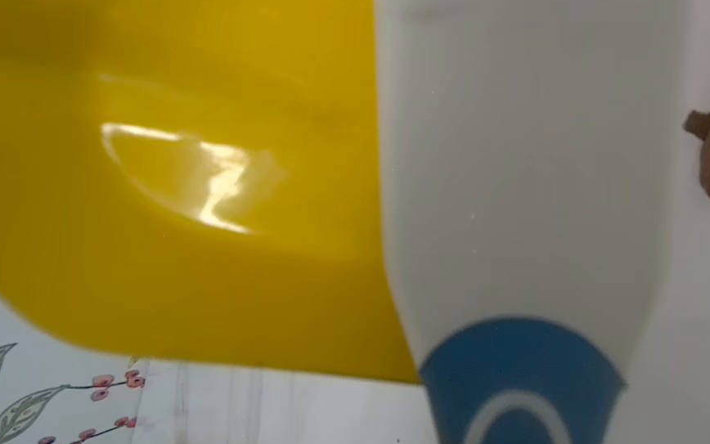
<question>What's the depth of the spot at [24, 388] in this frame? Use mm. A rough figure will do.</question>
<answer>603</answer>
<question>depth from camera for the spot at [126, 386]
Use mm. A rough figure will do.</question>
<answer>649</answer>
<question>Tell me which of the spot at [697, 366] and the spot at [37, 408] sits nearer to the lens.</question>
<answer>spot at [697, 366]</answer>
<question>how far is the spot at [126, 386] from the spot at [24, 388] in real life
Use mm. A rough figure will do.</question>
<answer>81</answer>
<question>Please estimate how far the spot at [697, 366] lies from the spot at [37, 408]. Use mm. A rough figure will do.</question>
<answer>623</answer>
